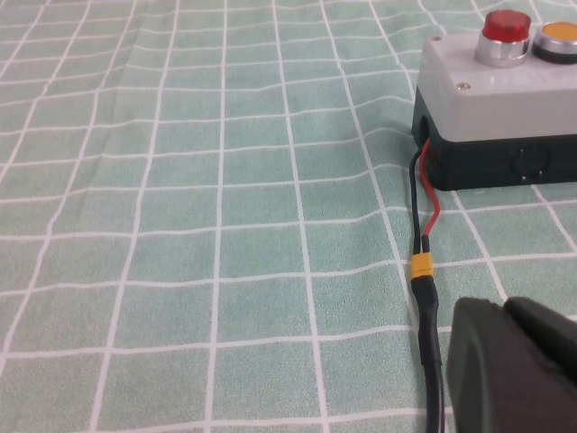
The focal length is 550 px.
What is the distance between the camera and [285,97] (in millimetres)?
447

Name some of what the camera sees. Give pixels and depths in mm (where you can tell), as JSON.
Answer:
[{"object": "cable", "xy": [424, 298]}, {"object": "yellow connector", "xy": [420, 267], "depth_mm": 281}]

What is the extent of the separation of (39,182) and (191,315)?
18.4cm

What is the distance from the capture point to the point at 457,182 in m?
0.330

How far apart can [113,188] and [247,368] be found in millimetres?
184

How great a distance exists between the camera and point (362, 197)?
34.2 centimetres

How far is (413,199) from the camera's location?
330 mm

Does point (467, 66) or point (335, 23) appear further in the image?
point (335, 23)

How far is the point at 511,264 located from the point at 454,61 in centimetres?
12.2

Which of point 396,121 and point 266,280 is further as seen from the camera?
point 396,121

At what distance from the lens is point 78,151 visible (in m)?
0.421

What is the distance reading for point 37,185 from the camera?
394 millimetres

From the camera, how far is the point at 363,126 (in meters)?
0.401

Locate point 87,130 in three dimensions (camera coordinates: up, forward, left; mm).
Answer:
(73, 442, 163)

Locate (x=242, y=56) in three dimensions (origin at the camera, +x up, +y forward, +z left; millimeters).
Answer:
(154, 511, 45)

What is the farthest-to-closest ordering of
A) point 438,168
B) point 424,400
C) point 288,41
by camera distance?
1. point 288,41
2. point 438,168
3. point 424,400

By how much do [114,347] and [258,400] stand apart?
0.083 m

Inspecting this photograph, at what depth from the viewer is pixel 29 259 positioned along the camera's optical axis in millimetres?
336
